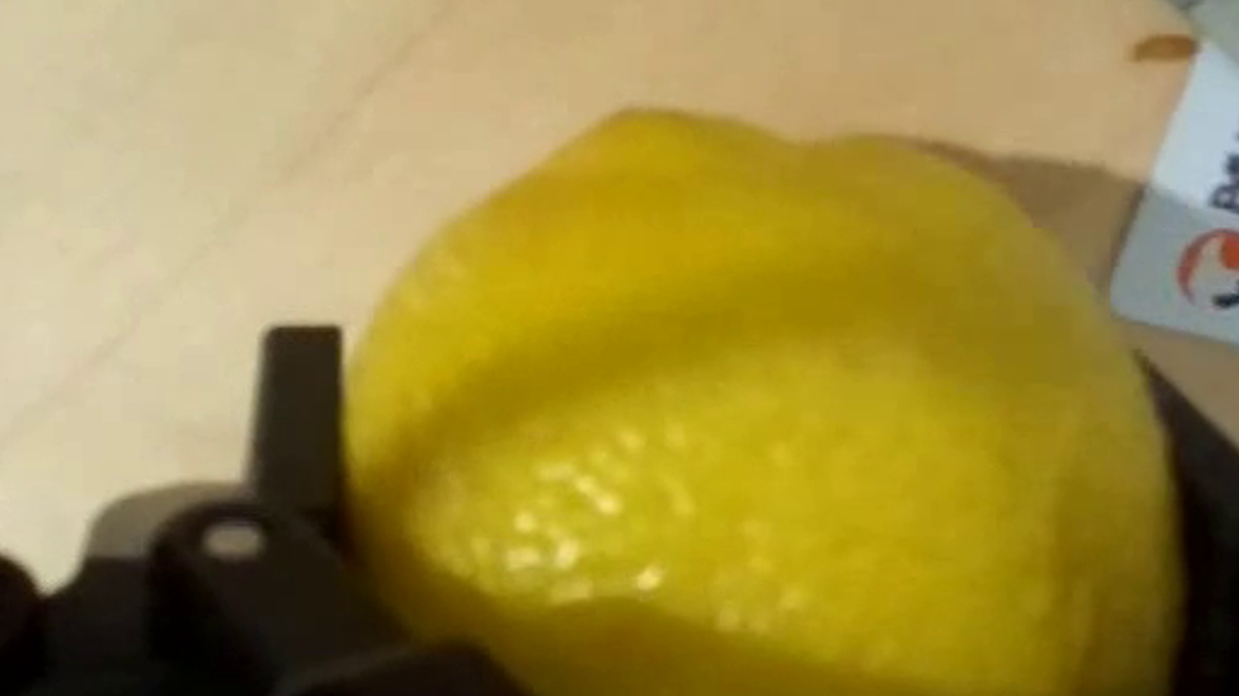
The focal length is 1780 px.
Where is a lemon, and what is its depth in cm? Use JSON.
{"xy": [755, 430], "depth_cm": 12.3}
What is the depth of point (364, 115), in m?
0.181
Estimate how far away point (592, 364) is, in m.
0.128
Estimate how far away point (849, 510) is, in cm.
12.0
